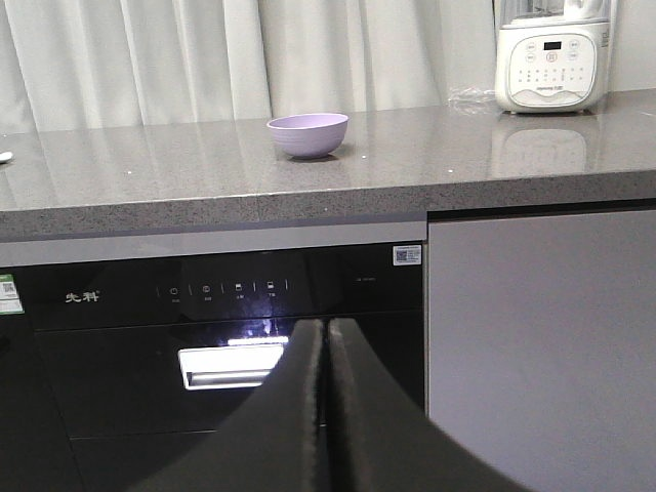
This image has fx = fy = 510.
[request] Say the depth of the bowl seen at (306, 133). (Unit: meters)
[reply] About 0.769 m.
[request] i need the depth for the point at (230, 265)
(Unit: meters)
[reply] Estimated at 0.724 m.
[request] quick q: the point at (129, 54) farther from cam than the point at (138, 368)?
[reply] yes
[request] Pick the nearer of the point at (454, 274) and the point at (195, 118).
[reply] It looks like the point at (454, 274) is nearer.
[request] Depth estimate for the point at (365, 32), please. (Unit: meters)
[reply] I'd estimate 1.201 m.
